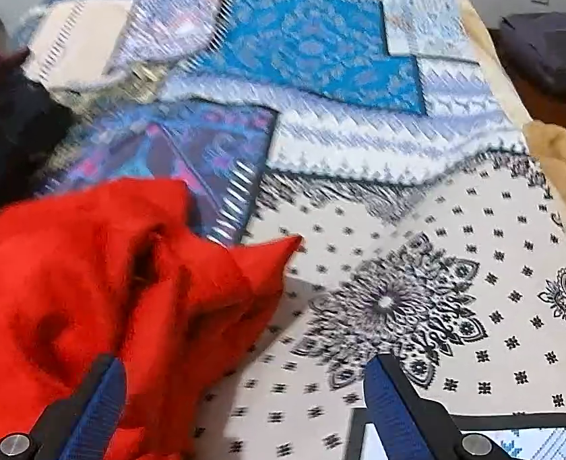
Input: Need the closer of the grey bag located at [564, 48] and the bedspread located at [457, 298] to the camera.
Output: Between the bedspread located at [457, 298] and the grey bag located at [564, 48], the nearer to the camera turns out to be the bedspread.
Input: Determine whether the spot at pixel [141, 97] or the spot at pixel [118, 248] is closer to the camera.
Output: Between the spot at pixel [141, 97] and the spot at pixel [118, 248], the one that comes first in depth is the spot at pixel [118, 248].
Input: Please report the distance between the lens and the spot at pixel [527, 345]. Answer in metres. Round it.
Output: The spot at pixel [527, 345] sits 0.17 meters from the camera.
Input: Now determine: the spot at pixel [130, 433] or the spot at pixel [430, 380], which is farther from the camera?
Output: When the spot at pixel [130, 433] and the spot at pixel [430, 380] are compared by camera distance, the farther is the spot at pixel [430, 380].
